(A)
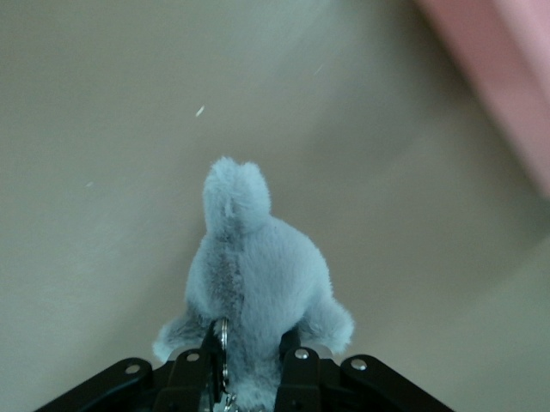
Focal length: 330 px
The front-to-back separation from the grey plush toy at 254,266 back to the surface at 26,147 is 177 mm.
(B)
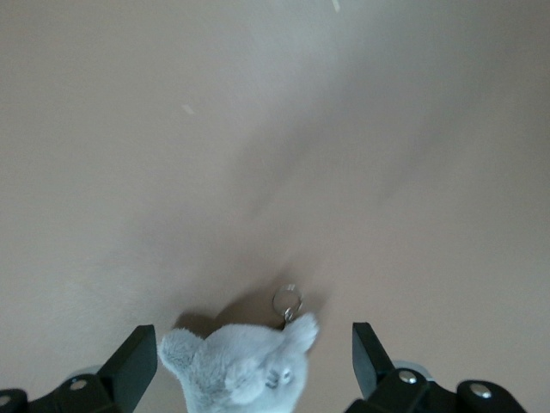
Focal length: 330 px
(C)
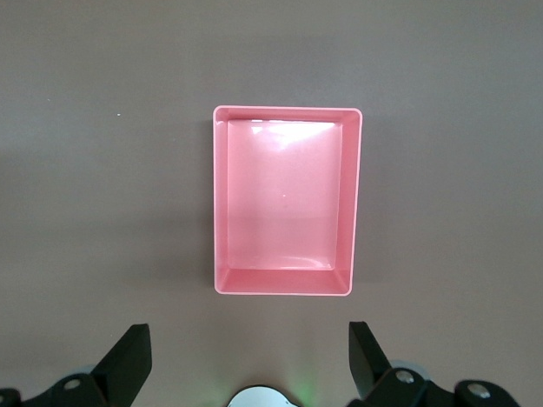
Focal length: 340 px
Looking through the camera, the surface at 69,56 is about 619 mm away.
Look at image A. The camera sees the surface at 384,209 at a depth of 342 mm.
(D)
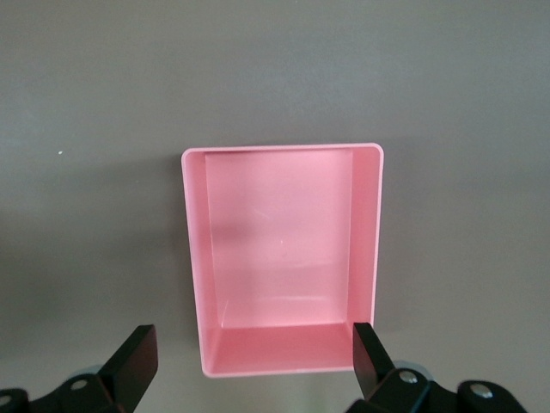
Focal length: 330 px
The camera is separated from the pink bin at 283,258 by 533 mm.
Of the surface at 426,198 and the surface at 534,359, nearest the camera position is the surface at 426,198.
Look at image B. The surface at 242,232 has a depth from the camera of 258 mm.
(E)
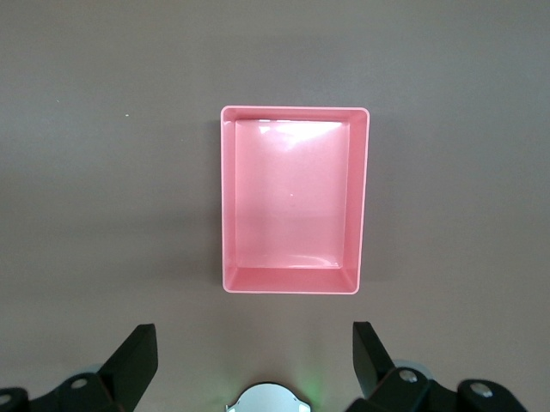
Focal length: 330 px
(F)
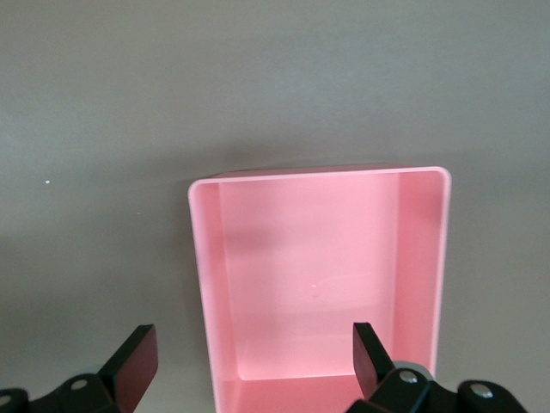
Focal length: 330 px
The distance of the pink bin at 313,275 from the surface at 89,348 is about 325 mm.
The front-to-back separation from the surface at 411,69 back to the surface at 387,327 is 85 mm.
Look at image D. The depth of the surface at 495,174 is 510 mm.
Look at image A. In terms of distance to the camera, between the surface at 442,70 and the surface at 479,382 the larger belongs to the surface at 479,382.
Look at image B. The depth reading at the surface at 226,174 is 249 mm.
